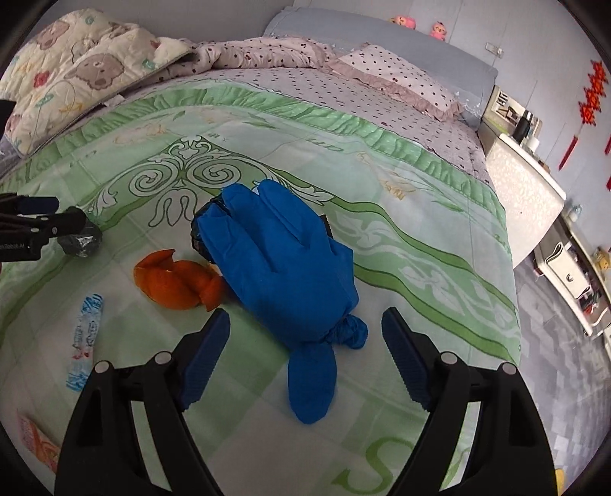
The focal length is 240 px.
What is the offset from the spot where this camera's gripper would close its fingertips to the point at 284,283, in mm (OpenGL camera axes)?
(-15, 15, -14)

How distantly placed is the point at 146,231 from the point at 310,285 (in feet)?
0.570

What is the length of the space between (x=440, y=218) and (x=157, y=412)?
1.107ft

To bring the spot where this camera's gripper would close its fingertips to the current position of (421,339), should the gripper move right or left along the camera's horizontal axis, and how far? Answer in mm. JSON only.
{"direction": "right", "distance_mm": 47}

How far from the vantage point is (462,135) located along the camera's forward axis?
2.625 feet

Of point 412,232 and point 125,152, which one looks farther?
point 125,152

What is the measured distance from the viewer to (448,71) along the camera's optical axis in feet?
3.452

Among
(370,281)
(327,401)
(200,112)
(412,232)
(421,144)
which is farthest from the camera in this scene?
(421,144)

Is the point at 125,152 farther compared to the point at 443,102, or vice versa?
the point at 443,102

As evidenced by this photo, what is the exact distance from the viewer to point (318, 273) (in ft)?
0.493

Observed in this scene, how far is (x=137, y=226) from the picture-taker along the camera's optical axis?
0.196m

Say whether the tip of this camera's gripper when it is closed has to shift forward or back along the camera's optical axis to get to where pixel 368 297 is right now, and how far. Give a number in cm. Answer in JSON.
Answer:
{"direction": "forward", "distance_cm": 5.8}

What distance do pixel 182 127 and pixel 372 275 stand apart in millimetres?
412

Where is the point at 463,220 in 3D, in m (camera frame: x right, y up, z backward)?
(0.234, 0.041, -0.293)

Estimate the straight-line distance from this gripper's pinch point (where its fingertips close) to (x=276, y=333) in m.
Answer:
0.030

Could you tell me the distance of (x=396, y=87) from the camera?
1023 millimetres

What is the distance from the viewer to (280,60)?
101.6 centimetres

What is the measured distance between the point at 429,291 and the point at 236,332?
0.170 metres

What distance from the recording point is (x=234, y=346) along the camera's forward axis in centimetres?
14.6

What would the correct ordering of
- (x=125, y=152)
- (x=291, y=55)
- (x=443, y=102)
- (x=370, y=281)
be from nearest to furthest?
(x=370, y=281) < (x=125, y=152) < (x=443, y=102) < (x=291, y=55)

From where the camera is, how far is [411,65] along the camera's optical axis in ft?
3.502

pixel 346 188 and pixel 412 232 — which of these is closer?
pixel 412 232

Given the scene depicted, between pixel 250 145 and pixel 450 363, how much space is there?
0.364 m

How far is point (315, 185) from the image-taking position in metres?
0.285

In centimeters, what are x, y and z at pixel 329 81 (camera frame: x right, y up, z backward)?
(11.1, 80.0, -92.1)

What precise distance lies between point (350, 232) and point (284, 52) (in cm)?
140.5

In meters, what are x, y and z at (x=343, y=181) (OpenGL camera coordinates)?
(0.050, 0.089, -0.302)
